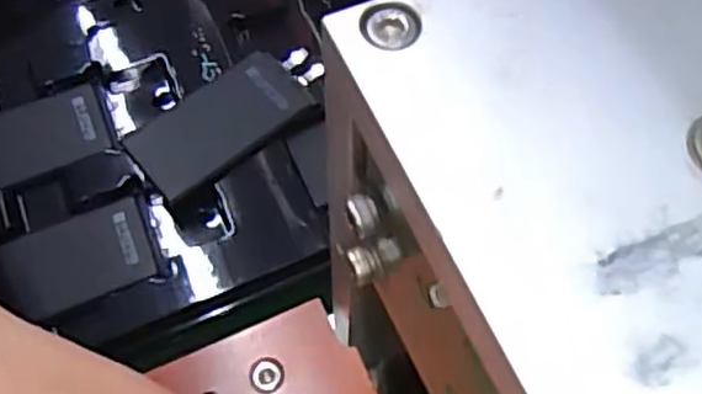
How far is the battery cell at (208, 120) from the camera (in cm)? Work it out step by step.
Edges: (146, 179), (298, 78)
True size ≈ 8.7 cm
Size in pixels = √((298 − 146)² + (179 − 78)²) = 182 px
Focal length ≈ 810 px
Distance from the camera = focal length × true size ÷ size in pixels = 810 × 8.7 ÷ 182 = 38.7 cm
